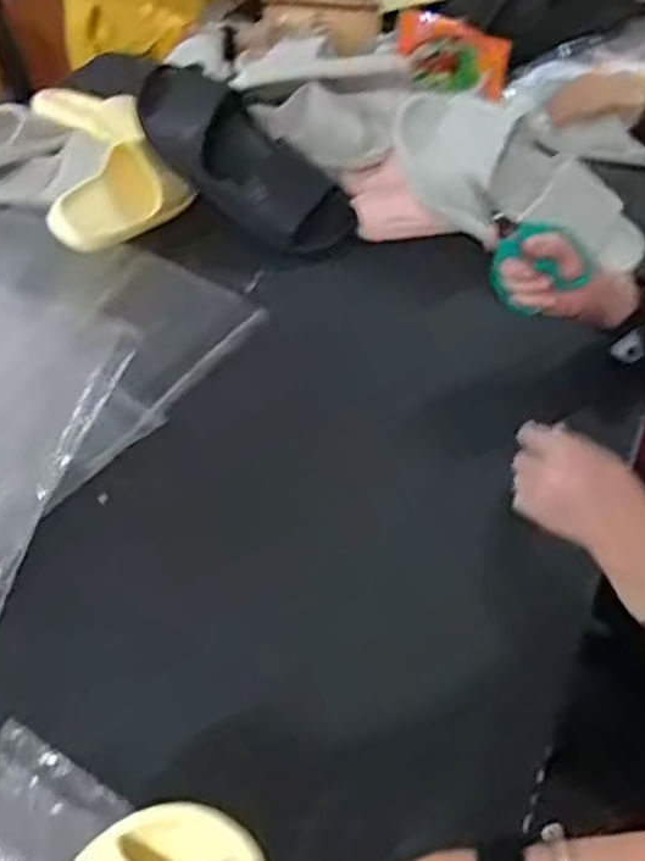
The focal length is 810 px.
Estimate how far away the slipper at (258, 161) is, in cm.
103.3
